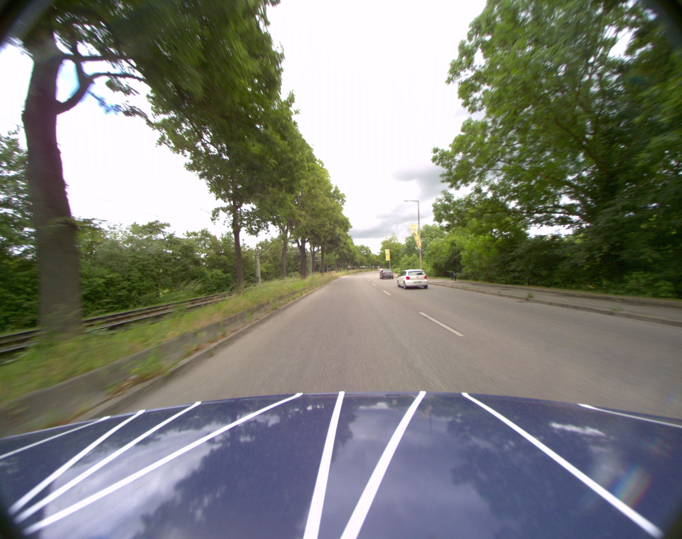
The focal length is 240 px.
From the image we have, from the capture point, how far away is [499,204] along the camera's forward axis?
50.3 feet

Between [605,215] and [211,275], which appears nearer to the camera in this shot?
[605,215]

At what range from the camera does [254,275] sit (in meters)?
43.8

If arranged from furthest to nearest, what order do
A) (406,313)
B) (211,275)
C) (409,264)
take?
(409,264)
(211,275)
(406,313)

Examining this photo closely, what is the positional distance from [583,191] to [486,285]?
770cm

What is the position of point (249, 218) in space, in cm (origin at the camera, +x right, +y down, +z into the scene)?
(-498, -290, 1287)

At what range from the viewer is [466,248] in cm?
2006

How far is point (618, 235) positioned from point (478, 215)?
5.89 m

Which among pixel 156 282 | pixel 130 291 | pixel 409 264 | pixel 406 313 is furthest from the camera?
pixel 409 264

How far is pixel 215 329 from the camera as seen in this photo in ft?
18.2

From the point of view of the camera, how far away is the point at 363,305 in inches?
416

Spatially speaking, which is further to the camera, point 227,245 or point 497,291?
point 227,245

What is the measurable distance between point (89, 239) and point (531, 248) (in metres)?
17.4

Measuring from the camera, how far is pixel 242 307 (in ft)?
26.3

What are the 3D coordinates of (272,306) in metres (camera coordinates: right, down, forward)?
(-2.65, 1.30, 9.11)

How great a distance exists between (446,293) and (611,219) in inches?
284

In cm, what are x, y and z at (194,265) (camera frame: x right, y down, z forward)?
(-1706, -78, 2767)

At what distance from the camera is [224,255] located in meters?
35.5

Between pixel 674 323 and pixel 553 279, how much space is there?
8154 millimetres

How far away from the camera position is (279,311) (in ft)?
29.9

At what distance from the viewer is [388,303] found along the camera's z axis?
1086cm

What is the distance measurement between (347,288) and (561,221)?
13894 mm
